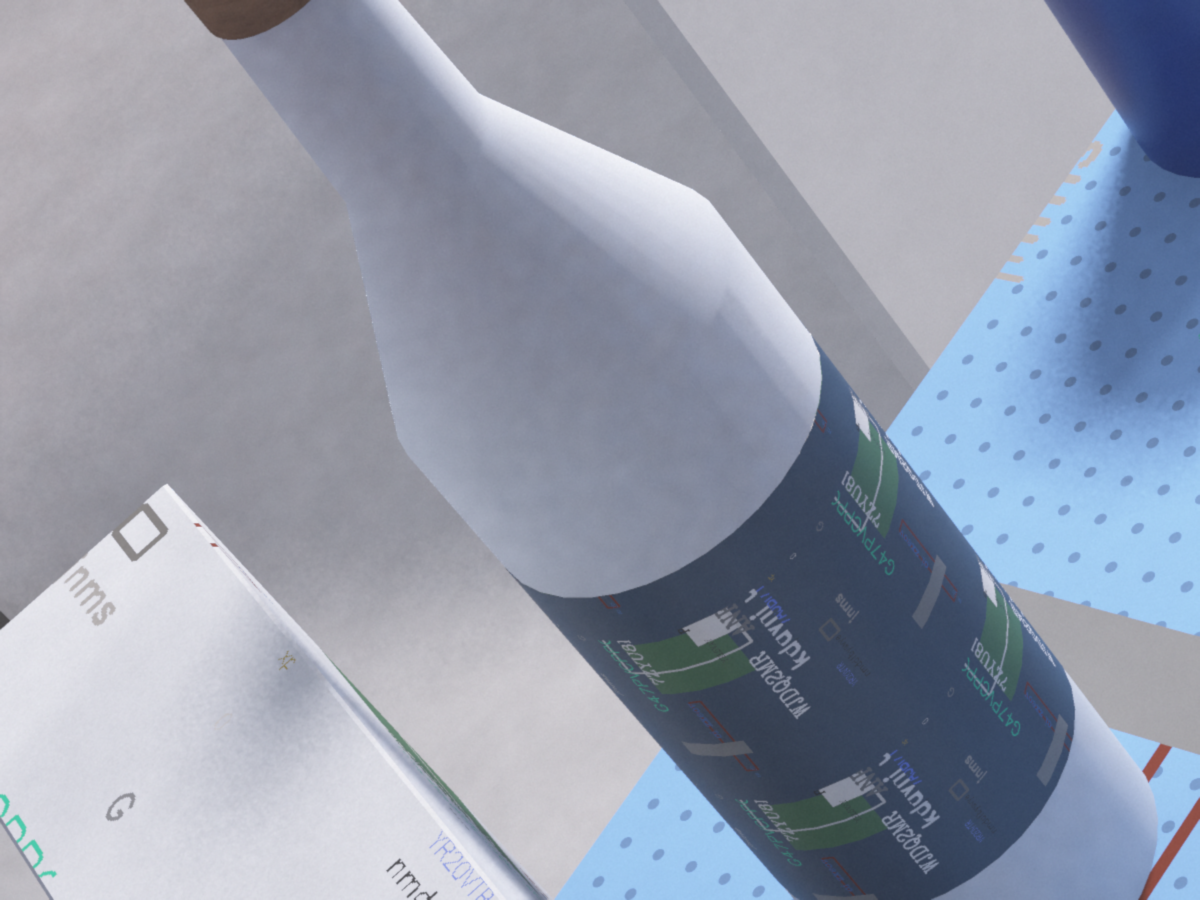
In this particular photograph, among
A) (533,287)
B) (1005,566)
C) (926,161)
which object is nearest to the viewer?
(533,287)

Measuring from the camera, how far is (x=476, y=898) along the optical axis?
0.681 meters

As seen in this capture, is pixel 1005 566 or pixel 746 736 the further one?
pixel 1005 566

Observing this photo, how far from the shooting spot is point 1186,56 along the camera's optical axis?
1.007 m

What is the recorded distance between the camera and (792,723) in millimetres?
836

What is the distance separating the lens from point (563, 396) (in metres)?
0.782

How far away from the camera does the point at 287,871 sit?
0.711 metres

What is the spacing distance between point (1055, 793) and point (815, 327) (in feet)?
5.806

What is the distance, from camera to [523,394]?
78.3 centimetres

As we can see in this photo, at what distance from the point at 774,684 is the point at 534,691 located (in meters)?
1.731

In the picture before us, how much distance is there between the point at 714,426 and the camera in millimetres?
794

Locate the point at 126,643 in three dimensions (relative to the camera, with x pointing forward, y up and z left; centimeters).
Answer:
(77.8, -3.6, 8.7)

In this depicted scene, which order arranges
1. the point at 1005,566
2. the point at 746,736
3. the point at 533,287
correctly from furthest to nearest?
the point at 1005,566 > the point at 746,736 > the point at 533,287

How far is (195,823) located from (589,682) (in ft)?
5.915

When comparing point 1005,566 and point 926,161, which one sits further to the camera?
point 926,161

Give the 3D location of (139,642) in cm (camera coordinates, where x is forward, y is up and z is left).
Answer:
(77.6, -3.5, 8.5)

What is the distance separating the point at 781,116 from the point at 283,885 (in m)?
1.550

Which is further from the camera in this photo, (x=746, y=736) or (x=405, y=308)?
(x=746, y=736)

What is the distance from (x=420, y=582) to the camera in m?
2.685

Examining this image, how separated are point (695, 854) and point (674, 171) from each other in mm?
1869

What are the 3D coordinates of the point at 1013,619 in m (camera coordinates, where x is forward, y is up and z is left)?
(0.872, -0.035, -0.085)

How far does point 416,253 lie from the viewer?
777mm

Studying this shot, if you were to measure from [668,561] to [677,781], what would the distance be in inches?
7.97
